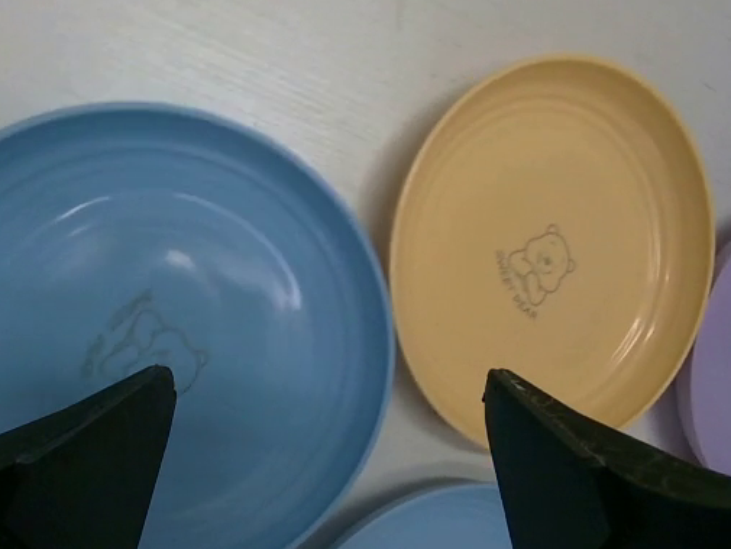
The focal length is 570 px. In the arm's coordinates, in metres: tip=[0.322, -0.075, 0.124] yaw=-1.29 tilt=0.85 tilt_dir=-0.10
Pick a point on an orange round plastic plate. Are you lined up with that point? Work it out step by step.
Orange round plastic plate: at (552, 249)
Going straight down, the gripper lands at: (240, 330)
Gap right in the picture ≈ 0.166 m
Gap up in the picture ≈ 0.035 m
Picture right, in the arm's axes = (cos(yaw), sin(yaw)) = (cos(-1.29), sin(-1.29)) = (0.277, -0.961)
Picture up, in the arm's axes = (-sin(yaw), cos(yaw)) = (0.961, 0.277)
Move = gap right * picture right + gap up * picture up = 0.166 * (0.277, -0.961) + 0.035 * (0.961, 0.277) = (0.080, -0.150) m
Goal = tip + move = (0.322, -0.075) + (0.080, -0.150) = (0.402, -0.225) m
Distance to move = sqrt(0.080^2 + (-0.150)^2) = 0.170 m
Lined up (within 0.02 m)? 0.170 >= 0.02, so no
